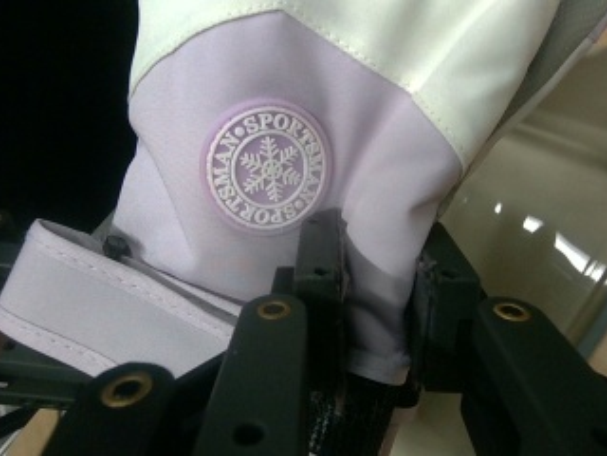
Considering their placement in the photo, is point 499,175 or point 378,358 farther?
point 499,175

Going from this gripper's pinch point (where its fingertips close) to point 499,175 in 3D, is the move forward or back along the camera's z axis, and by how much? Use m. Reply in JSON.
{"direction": "forward", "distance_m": 0.124}

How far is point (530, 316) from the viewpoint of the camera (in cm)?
6.8

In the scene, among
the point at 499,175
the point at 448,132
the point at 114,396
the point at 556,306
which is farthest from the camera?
the point at 499,175

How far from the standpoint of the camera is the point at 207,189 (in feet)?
0.293

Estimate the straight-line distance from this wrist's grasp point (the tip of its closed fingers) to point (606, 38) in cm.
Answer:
16.3

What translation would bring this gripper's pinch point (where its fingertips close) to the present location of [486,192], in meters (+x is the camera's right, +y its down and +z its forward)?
(0.092, -0.027, 0.124)

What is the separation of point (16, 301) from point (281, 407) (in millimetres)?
78

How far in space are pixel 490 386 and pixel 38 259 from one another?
0.099m

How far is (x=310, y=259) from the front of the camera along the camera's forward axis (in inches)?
3.08

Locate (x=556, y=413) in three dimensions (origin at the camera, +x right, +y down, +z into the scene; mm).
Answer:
(31, 23, 48)

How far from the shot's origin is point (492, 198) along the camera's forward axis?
9.18 inches

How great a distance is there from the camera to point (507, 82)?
0.076m

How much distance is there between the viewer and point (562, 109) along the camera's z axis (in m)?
0.224

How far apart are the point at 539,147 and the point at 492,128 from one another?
182 millimetres

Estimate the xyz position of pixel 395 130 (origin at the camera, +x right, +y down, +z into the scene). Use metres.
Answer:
(0.018, -0.019, 0.081)

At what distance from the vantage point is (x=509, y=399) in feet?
0.185

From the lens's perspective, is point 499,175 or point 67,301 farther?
point 499,175

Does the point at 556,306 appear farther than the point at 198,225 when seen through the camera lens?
Yes

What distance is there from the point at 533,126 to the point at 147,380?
25.2cm

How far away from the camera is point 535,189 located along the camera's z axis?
22.3 cm

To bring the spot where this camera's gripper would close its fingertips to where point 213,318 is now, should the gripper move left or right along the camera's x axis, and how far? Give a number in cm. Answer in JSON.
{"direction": "left", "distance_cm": 3.4}

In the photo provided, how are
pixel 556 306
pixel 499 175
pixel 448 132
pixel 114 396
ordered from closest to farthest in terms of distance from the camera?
pixel 114 396 < pixel 448 132 < pixel 556 306 < pixel 499 175

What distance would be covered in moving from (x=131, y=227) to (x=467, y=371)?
0.080m

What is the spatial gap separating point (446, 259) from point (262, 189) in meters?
0.041

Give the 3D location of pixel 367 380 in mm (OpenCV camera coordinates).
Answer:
(13, 31, 83)

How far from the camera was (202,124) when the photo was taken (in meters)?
0.086
